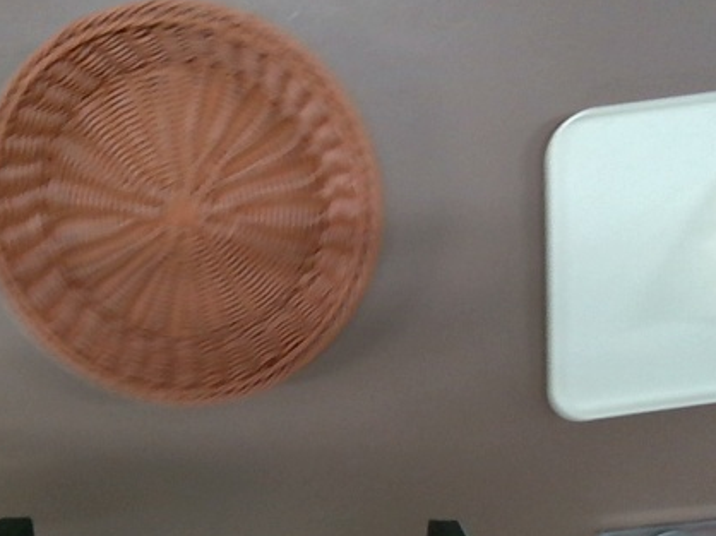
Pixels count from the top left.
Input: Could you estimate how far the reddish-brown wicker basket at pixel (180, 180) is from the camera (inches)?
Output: about 20.3 in
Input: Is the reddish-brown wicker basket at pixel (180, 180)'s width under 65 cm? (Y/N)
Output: Y
